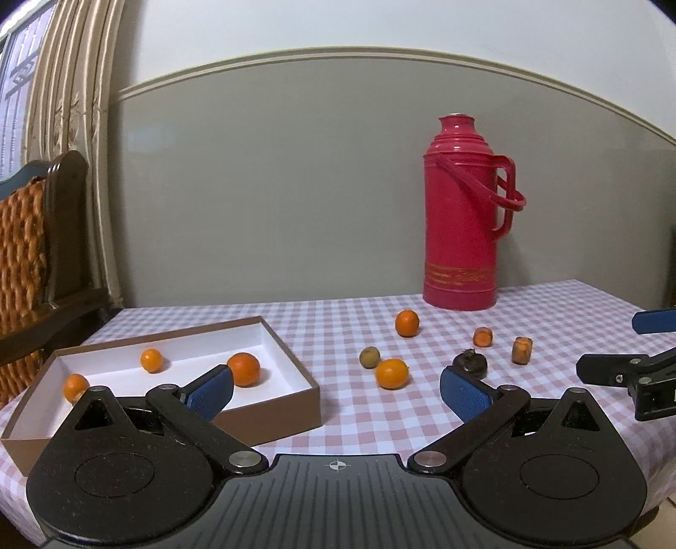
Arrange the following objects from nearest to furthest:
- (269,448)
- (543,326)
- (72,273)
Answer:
(269,448) → (543,326) → (72,273)

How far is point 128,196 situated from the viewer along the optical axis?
23.73 inches

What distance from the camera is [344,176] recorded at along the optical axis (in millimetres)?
619

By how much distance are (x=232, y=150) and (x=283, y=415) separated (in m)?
0.557

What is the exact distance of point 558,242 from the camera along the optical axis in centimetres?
67.1

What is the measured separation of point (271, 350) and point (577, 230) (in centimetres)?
82.0

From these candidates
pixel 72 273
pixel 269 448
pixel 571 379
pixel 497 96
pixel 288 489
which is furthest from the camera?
pixel 497 96

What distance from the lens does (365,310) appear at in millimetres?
573

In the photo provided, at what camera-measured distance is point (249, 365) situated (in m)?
0.335

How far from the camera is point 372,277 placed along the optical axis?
67.7 cm

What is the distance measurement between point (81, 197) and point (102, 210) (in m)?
0.067

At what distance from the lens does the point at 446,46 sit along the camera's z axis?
0.550 meters

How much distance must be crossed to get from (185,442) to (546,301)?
0.680m

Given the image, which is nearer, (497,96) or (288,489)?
(288,489)

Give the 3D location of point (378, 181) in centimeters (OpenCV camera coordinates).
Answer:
(8.4, -22.8, 62.4)

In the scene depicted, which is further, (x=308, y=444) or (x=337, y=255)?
(x=337, y=255)

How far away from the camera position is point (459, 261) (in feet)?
1.735

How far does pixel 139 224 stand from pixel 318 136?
456mm

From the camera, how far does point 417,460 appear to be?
6.0 cm

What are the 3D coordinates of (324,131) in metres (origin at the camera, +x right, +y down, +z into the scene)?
(-0.028, -0.330, 0.592)

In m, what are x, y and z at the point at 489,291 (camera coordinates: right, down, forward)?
(0.280, 0.000, 0.540)

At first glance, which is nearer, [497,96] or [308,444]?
[308,444]

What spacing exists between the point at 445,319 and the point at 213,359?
0.370 metres
